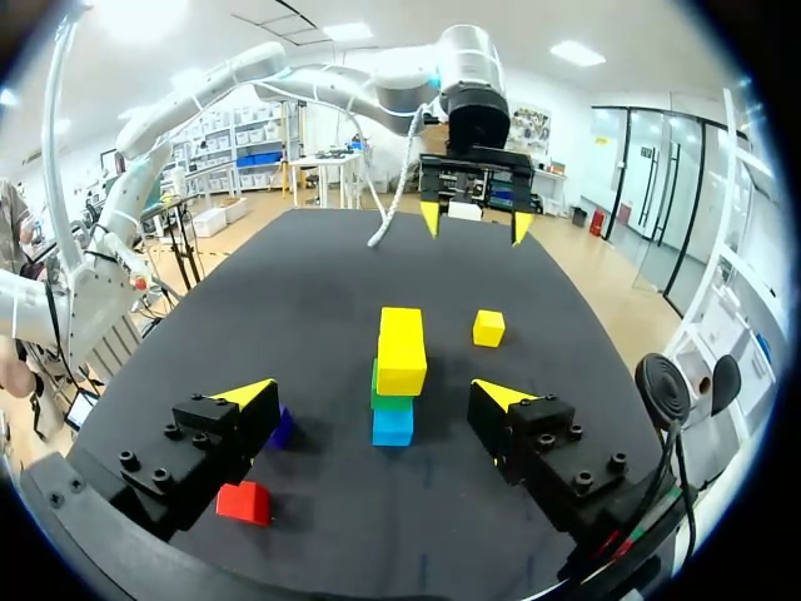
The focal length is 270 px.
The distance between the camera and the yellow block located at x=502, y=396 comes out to 0.082 m.
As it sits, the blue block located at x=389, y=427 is 0.029 m tall.
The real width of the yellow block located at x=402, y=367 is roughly 0.030 m.
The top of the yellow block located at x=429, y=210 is 0.138 m above the table.
